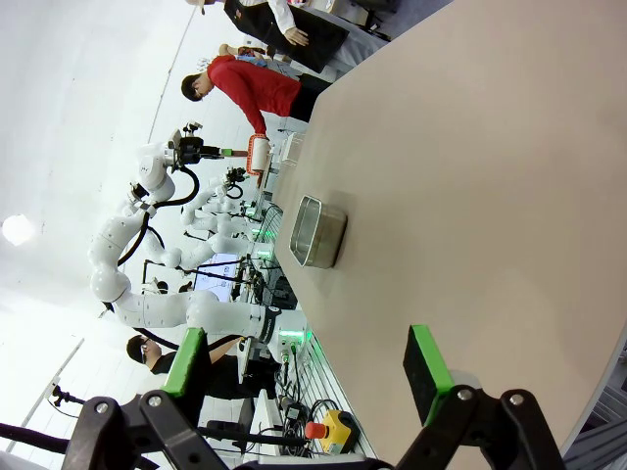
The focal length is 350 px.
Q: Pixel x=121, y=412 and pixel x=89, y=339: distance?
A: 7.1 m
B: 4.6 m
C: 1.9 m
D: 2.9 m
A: B
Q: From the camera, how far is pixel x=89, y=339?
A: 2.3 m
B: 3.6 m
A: B
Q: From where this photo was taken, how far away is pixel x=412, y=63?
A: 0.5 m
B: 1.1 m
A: A
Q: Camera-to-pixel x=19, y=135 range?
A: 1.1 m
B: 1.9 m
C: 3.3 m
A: C
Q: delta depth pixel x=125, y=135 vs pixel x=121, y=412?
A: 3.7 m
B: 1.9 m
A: A
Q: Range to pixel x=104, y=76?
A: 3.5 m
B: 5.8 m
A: A
